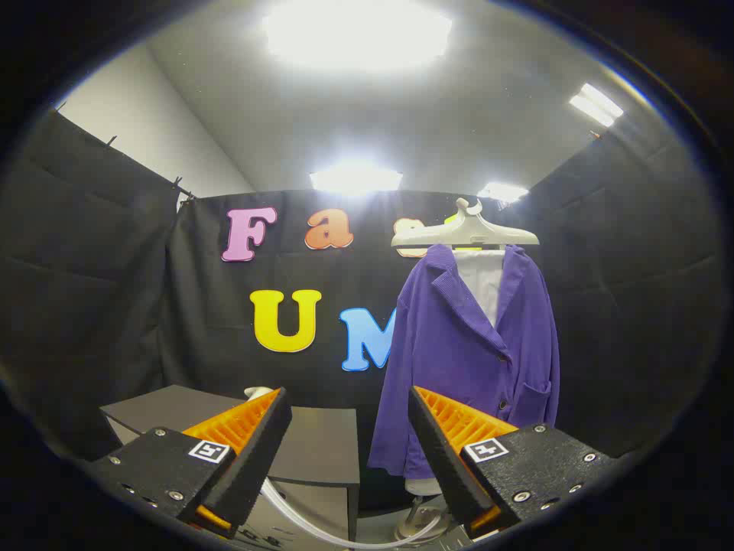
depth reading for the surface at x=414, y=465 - 36.5cm
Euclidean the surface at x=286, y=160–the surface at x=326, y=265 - 199.0cm
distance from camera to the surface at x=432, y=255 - 53.0cm
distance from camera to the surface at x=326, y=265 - 115.9cm
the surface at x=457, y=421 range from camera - 9.7cm
